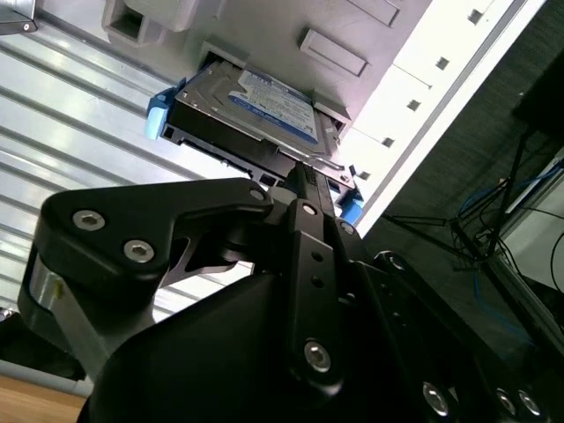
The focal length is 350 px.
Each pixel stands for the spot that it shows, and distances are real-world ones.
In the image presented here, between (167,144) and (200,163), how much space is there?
36 mm

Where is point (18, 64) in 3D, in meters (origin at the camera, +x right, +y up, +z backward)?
(-0.228, 0.125, -0.300)

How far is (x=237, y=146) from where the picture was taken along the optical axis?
173 millimetres

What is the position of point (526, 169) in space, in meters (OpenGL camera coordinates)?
(0.856, 0.136, -1.203)

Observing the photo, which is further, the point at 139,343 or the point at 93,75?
the point at 93,75

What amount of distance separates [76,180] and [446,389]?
0.38 metres

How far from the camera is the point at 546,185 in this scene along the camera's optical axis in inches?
43.54

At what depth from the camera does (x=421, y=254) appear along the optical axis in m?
1.40

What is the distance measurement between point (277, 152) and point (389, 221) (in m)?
1.20

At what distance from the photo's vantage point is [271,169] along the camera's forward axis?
179 mm

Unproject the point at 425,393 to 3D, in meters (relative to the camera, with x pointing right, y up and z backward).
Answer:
(0.028, -0.036, -0.067)

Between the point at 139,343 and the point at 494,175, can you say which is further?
the point at 494,175

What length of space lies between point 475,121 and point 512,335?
1.12 metres

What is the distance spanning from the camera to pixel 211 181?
113mm

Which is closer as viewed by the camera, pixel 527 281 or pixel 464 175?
pixel 464 175

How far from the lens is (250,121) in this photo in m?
0.18

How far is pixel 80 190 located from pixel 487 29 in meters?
0.33

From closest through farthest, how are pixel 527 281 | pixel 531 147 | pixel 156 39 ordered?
1. pixel 156 39
2. pixel 531 147
3. pixel 527 281

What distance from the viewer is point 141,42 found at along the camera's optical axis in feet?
0.81

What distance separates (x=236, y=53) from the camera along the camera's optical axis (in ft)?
0.94

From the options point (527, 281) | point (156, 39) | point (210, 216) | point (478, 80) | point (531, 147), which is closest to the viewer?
point (210, 216)

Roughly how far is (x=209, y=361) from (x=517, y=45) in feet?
4.23

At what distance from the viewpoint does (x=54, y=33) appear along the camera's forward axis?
0.942ft
